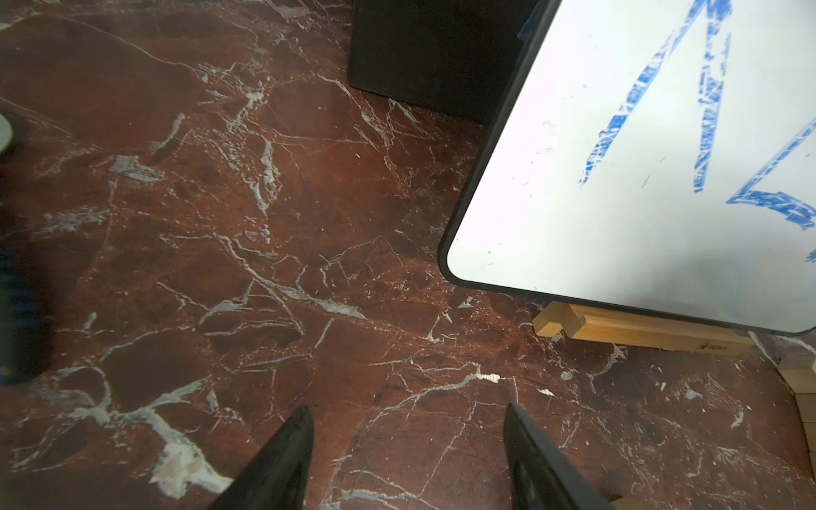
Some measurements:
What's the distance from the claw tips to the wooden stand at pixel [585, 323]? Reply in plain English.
Close to 16.1 cm.

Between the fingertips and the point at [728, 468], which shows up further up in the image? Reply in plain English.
The fingertips are further up in the image.

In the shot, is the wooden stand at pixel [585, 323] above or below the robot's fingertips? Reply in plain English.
The wooden stand at pixel [585, 323] appears above the robot's fingertips in the shot.

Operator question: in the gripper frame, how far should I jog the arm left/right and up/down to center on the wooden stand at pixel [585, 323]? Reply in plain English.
Move 12.3 cm right and 4.2 cm down.

